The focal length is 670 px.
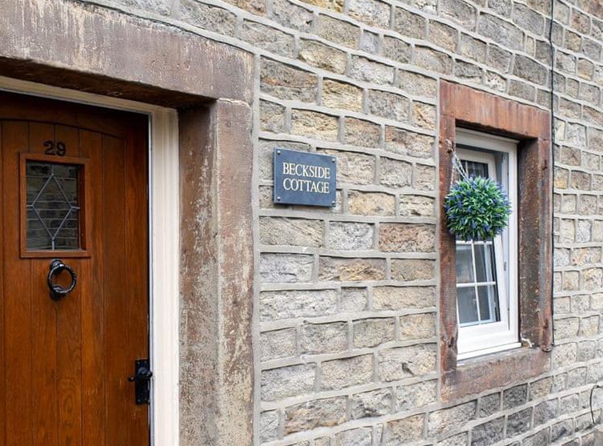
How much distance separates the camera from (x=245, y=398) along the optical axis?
9.10 feet

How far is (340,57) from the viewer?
10.7 feet

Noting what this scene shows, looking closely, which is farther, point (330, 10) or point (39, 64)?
point (330, 10)

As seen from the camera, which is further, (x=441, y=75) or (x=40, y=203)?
(x=441, y=75)

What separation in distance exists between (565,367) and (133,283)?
342 centimetres

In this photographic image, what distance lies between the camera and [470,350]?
424 cm

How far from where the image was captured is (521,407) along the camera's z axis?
4.39 metres

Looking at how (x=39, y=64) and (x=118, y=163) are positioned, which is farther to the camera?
(x=118, y=163)

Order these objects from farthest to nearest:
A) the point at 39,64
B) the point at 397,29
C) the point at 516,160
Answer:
the point at 516,160 > the point at 397,29 > the point at 39,64

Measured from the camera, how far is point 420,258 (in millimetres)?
3670

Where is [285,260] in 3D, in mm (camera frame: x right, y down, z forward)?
(-70, 168, 2972)

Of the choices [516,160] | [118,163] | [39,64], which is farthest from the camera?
[516,160]

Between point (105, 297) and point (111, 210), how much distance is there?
0.36 metres

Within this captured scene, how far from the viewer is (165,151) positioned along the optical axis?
2.88 meters

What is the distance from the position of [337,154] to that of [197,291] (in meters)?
0.98

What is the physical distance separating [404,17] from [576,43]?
2104 mm

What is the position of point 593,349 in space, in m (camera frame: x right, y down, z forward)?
(2.25, 0.98, 5.19)

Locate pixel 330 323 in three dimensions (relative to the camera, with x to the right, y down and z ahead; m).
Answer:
(0.14, 0.47, 3.16)

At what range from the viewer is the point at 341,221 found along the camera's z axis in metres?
3.23

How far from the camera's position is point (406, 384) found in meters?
3.55

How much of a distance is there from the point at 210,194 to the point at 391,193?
3.81 feet

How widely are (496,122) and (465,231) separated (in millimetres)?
907

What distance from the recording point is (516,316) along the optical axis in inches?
184
